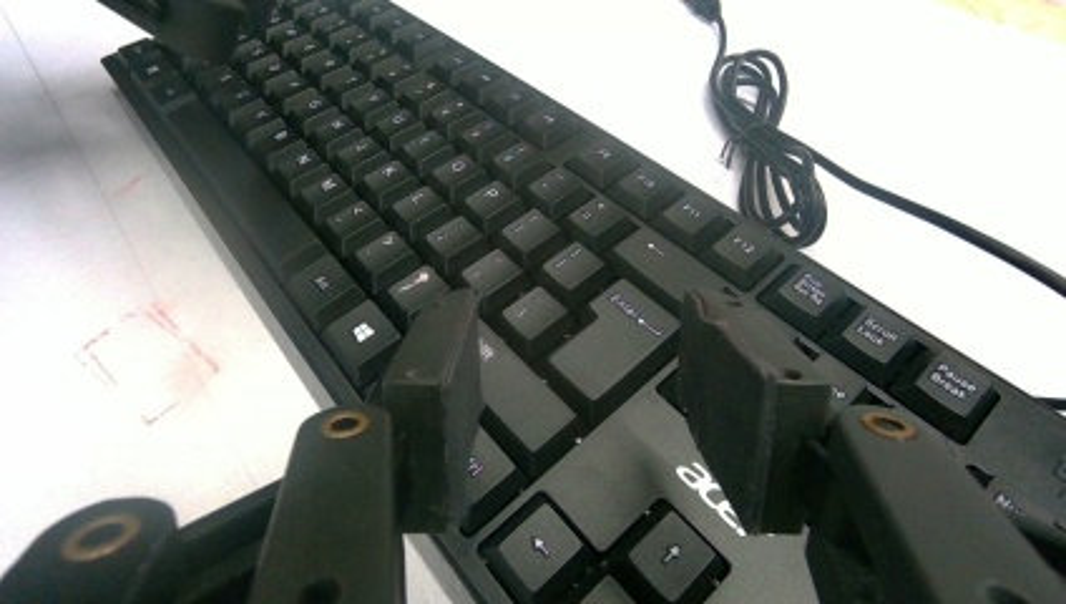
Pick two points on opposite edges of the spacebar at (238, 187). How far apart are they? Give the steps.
Actual span: about 1.8 cm
Endpoints: (219, 203), (261, 171)
Span in the image = sqrt((261 - 219)^2 + (203 - 171)^2) = 53 px
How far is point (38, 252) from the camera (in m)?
0.197
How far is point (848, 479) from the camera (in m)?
0.064
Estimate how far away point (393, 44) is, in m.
0.243
